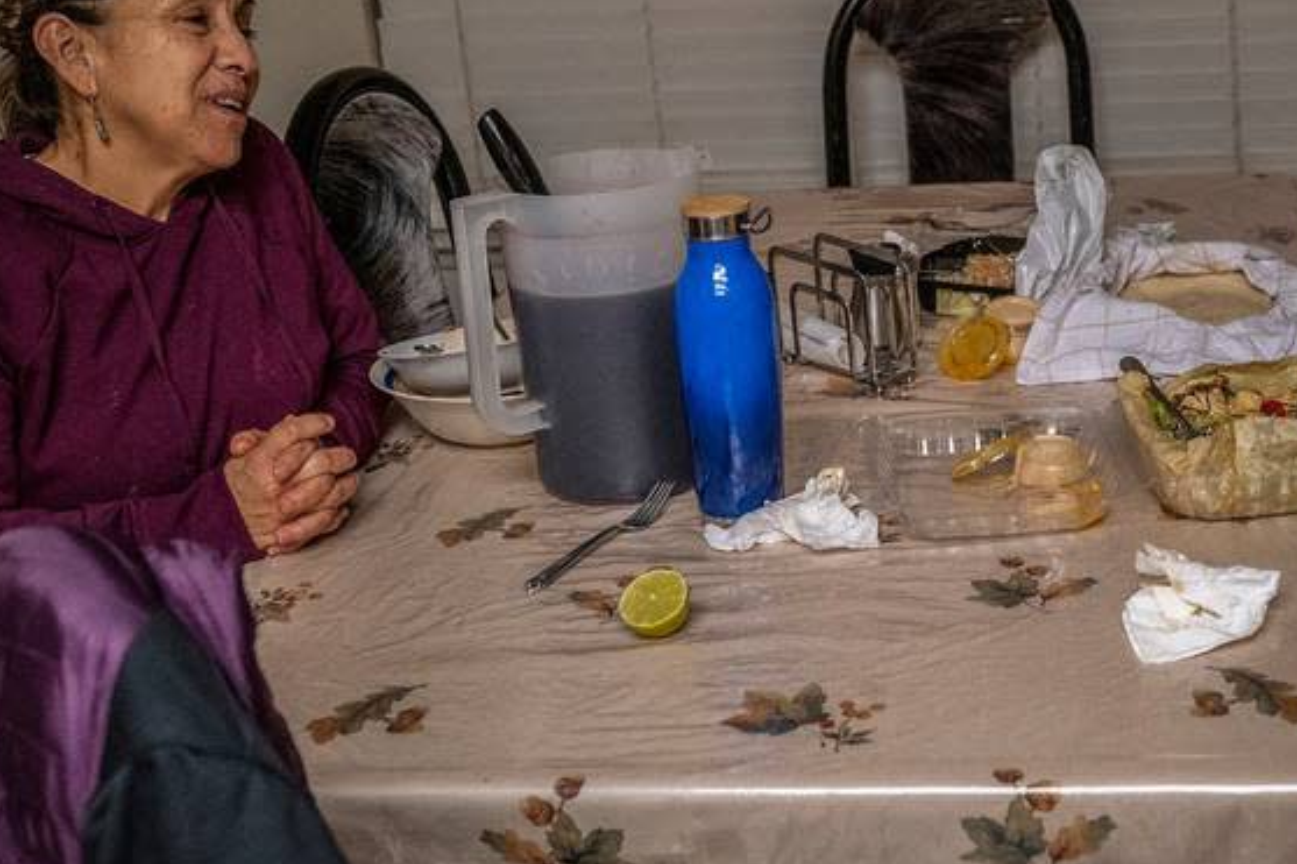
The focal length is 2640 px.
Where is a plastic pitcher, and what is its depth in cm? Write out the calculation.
Pixel: (585, 320)
Edge pixels: (578, 152), (594, 501)
Apparent size = sqrt((594 - 578)**2 + (501 - 152)**2) = 349 px
True size ~ 25.7 cm
Distance from the camera = focal length * true size / apparent size = 2640 * 25.7 / 349 = 194.4 cm
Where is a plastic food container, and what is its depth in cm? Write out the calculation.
Pixel: (988, 471)
Edge pixels: (855, 471), (1135, 476)
Apparent size = sqrt((1135 - 855)**2 + (476 - 471)**2) = 280 px
True size ~ 21.2 cm
Distance from the camera = focal length * true size / apparent size = 2640 * 21.2 / 280 = 199.9 cm
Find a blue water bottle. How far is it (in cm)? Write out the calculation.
Pixel: (727, 362)
Edge pixels: (713, 196), (741, 513)
Apparent size = sqrt((741 - 713)**2 + (513 - 196)**2) = 318 px
True size ~ 22.6 cm
Distance from the camera = focal length * true size / apparent size = 2640 * 22.6 / 318 = 187.6 cm
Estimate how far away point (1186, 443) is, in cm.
191.2
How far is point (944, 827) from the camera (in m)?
1.596
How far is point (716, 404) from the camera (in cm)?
189.4
